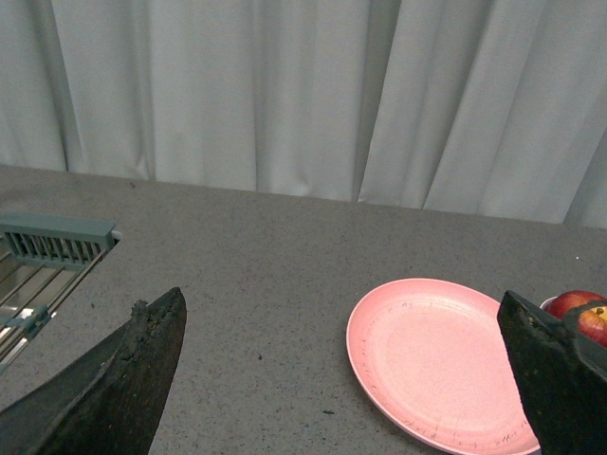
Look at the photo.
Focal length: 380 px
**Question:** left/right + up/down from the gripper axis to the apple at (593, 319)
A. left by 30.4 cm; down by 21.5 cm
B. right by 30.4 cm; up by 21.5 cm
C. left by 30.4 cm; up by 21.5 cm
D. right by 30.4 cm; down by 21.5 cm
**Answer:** D. right by 30.4 cm; down by 21.5 cm

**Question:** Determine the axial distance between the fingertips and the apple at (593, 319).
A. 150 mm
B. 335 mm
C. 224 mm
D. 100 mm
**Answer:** C. 224 mm

